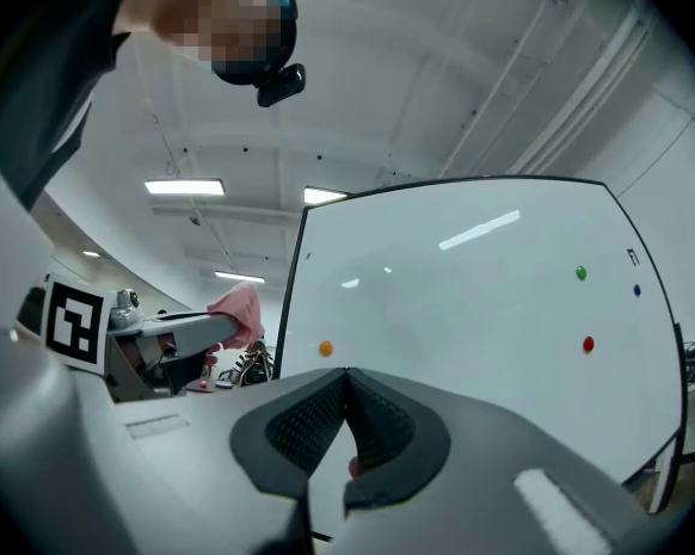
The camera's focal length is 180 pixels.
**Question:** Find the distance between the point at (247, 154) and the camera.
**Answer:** Approx. 213.8 centimeters

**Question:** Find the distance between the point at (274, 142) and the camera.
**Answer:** Approx. 203.9 centimeters

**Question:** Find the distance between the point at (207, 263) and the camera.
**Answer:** Approx. 420.0 centimeters

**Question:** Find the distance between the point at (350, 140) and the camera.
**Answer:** Approx. 206.2 centimeters

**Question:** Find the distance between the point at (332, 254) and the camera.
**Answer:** Approx. 46.7 centimeters

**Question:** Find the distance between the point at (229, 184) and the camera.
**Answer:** Approx. 253.3 centimeters

